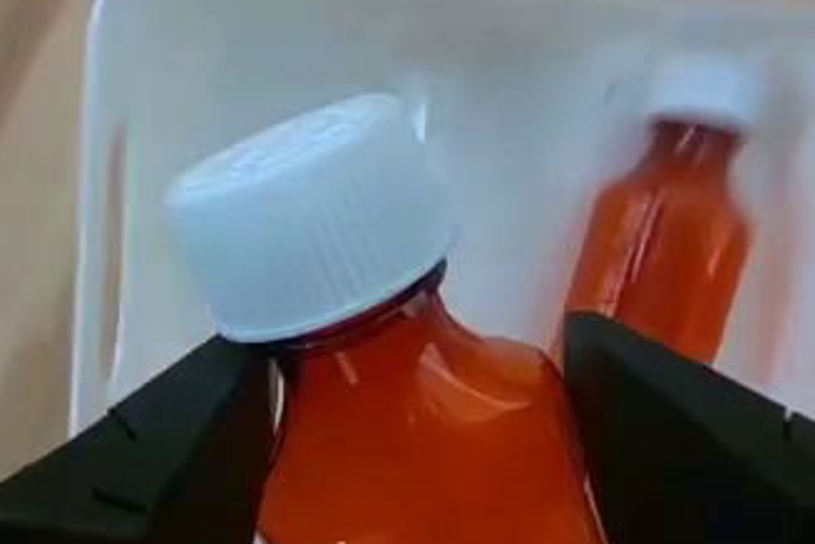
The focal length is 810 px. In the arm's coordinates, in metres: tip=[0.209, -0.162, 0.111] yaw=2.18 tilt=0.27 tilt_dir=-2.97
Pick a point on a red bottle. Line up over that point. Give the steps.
Red bottle: at (426, 455)
Going straight down, the gripper lands at: (426, 341)
Gap right in the picture ≈ -0.005 m
Gap up in the picture ≈ -0.007 m
Picture right, in the arm's axes = (cos(yaw), sin(yaw)) = (cos(2.18), sin(2.18)) = (-0.572, 0.820)
Picture up, in the arm's axes = (-sin(yaw), cos(yaw)) = (-0.820, -0.572)
Move = gap right · picture right + gap up · picture up = -0.005 · (-0.572, 0.820) + (-0.007) · (-0.820, -0.572) = (0.009, 0.000) m
Goal = tip + move = (0.209, -0.162) + (0.009, 0.000) = (0.218, -0.162) m
Distance to move = √(0.009² + 0.000²) = 0.009 m
Lined up to begin with (within 0.02 m)? 0.009 < 0.02, so yes
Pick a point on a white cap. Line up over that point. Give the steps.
White cap: at (309, 217)
Going straight down, the gripper lands at: (426, 341)
Gap right in the picture ≈ -0.017 m
Gap up in the picture ≈ 0.019 m
Picture right, in the arm's axes = (cos(yaw), sin(yaw)) = (cos(2.18), sin(2.18)) = (-0.572, 0.820)
Picture up, in the arm's axes = (-sin(yaw), cos(yaw)) = (-0.820, -0.572)
Move = gap right · picture right + gap up · picture up = -0.017 · (-0.572, 0.820) + 0.019 · (-0.820, -0.572) = (-0.006, -0.025) m
Goal = tip + move = (0.209, -0.162) + (-0.006, -0.025) = (0.203, -0.187) m
Distance to move = √((-0.006)² + (-0.025)²) = 0.026 m
Lined up to begin with (within 0.02 m)? 0.026 ≥ 0.02, so no
